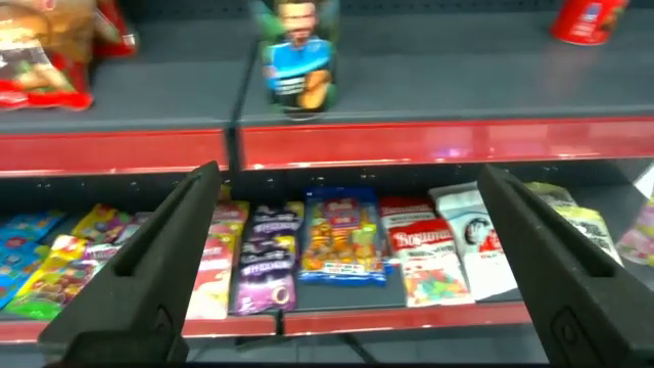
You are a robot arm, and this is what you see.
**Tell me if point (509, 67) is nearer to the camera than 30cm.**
no

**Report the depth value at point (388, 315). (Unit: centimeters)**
60.3

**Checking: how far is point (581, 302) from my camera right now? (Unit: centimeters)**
7.5

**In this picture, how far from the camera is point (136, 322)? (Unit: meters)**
0.069

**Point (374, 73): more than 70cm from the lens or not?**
no

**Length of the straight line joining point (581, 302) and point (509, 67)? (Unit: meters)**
0.387

